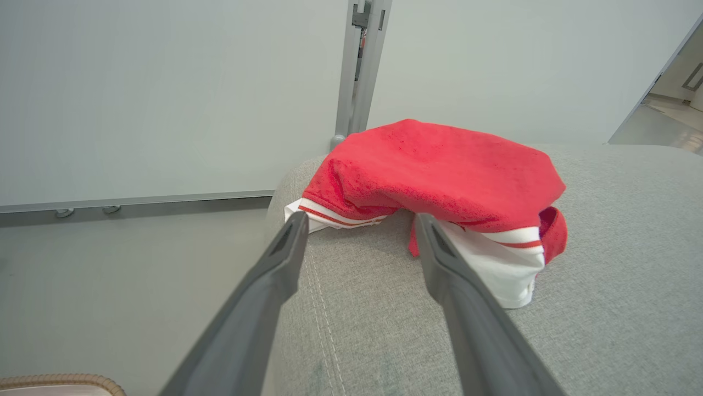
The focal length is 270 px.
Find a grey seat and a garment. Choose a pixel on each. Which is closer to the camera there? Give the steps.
Grey seat: pixel (608, 322), depth ≈ 19.5 cm
Garment: pixel (457, 174), depth ≈ 22.1 cm
Comparison: 19.5 < 22.1
Closer to the camera: grey seat
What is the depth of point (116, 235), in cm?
62.5
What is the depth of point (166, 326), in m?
0.486
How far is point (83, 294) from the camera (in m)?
0.506
